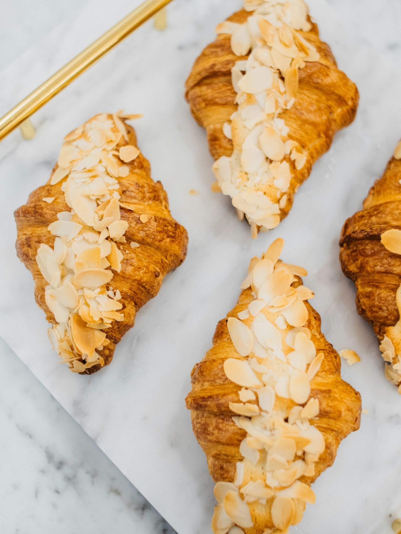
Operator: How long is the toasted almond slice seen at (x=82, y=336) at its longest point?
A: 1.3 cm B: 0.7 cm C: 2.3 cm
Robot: C
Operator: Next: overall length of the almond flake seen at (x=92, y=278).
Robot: 2.1 cm
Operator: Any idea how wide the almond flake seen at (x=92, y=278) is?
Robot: 1.0 cm
